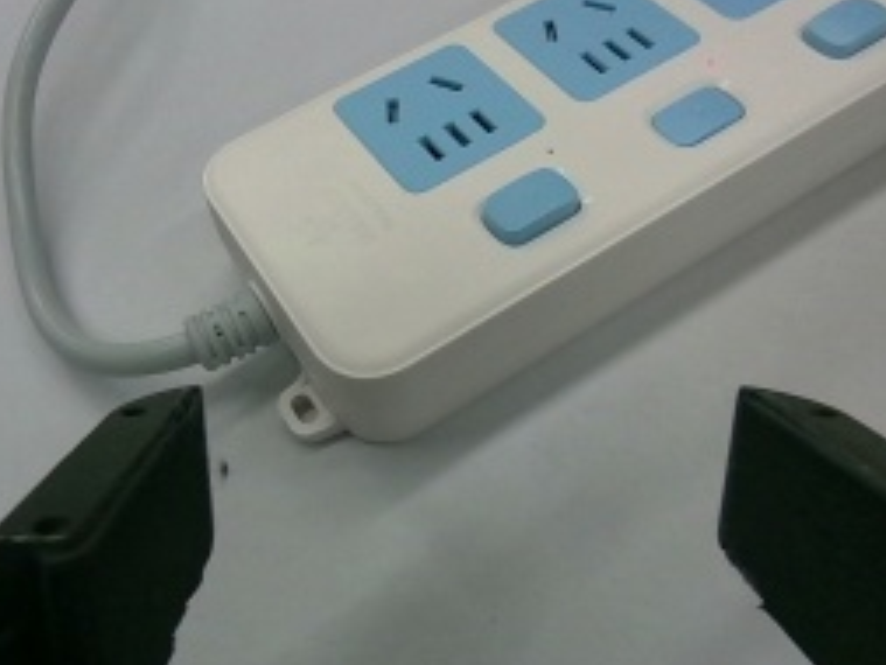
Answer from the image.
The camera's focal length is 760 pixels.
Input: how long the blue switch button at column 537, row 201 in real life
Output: 19 millimetres
